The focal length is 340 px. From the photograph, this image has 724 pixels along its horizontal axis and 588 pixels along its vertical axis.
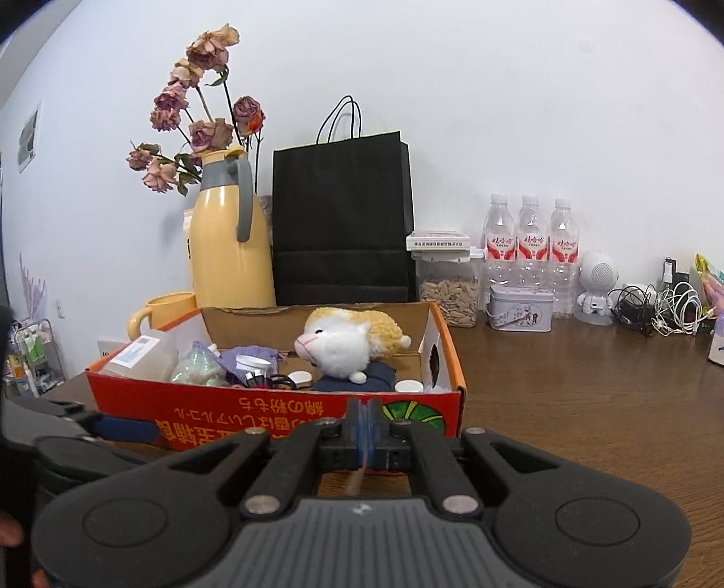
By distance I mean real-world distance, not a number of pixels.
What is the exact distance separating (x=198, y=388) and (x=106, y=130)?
1.203m

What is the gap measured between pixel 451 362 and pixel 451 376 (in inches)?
0.72

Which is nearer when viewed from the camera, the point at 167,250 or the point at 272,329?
the point at 272,329

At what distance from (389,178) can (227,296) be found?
319 millimetres

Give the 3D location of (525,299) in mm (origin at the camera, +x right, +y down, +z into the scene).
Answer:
(256, -43, 489)

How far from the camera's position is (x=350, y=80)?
56.6cm

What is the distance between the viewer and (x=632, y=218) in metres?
0.494

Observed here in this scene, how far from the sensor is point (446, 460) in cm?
7.4

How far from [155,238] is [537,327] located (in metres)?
0.974

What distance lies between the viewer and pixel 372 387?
0.888 feet

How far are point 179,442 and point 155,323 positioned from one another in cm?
33.4

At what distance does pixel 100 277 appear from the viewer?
3.092ft

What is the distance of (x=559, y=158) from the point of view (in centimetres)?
51.1

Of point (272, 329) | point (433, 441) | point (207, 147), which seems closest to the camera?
point (433, 441)

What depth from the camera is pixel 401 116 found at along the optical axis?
569 millimetres

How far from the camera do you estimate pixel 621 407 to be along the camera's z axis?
0.264 metres

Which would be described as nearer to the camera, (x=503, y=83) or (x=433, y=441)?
(x=433, y=441)

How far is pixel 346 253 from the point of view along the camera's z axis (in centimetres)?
57.0

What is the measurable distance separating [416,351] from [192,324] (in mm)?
301

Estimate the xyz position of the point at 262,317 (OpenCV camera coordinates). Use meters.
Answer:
(-0.134, -0.012, 0.435)

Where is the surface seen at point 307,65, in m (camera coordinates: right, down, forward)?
(-0.123, -0.577, 0.573)

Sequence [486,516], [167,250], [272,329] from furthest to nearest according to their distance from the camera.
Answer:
[167,250] > [272,329] > [486,516]

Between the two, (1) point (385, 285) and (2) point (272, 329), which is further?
(1) point (385, 285)
